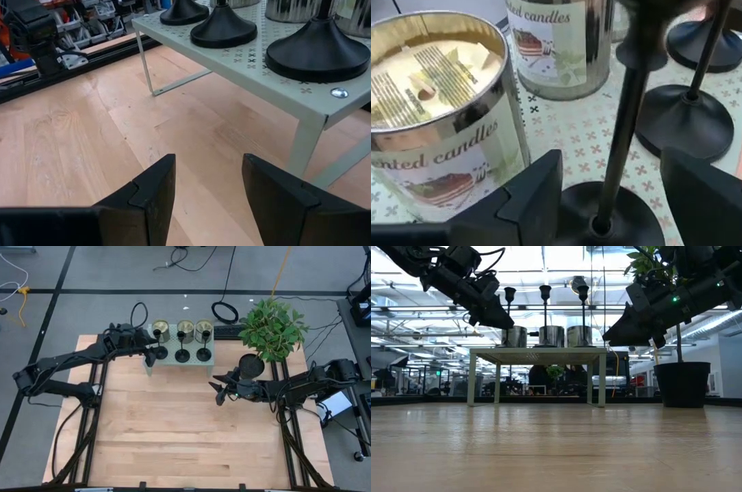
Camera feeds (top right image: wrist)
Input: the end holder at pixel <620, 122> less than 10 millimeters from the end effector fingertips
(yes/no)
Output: No.
